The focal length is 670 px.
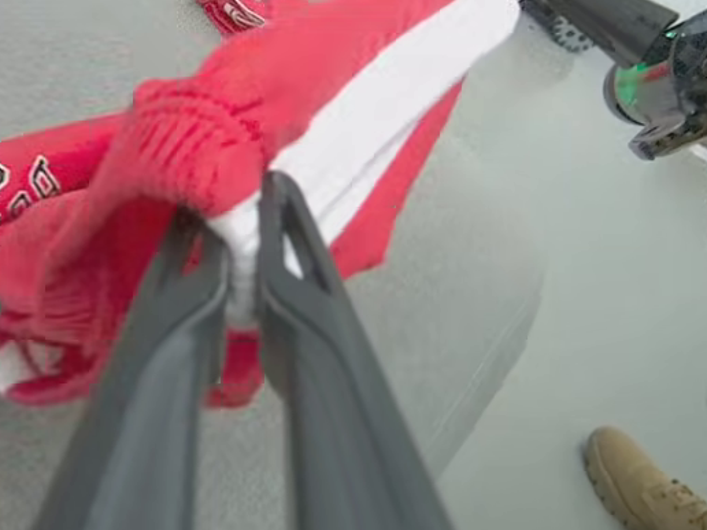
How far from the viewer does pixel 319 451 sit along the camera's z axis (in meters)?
0.067

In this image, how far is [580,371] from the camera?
4.071 ft

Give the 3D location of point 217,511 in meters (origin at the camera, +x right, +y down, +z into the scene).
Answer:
(-0.062, 0.111, 0.315)

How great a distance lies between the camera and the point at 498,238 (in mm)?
641

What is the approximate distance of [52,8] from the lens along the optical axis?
0.444 metres

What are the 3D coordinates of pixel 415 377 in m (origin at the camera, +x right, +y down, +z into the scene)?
(0.038, 0.070, 0.459)

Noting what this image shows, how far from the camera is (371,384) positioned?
0.073m

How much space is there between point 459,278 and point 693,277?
1383 millimetres

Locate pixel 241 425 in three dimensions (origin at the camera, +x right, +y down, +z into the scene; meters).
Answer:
(-0.056, 0.079, 0.344)

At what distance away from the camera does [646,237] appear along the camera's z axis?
1.747m

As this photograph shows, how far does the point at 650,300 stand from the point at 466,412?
119.8cm

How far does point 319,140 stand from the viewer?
0.366 feet

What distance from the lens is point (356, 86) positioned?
0.400 ft

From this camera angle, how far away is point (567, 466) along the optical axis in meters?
1.071
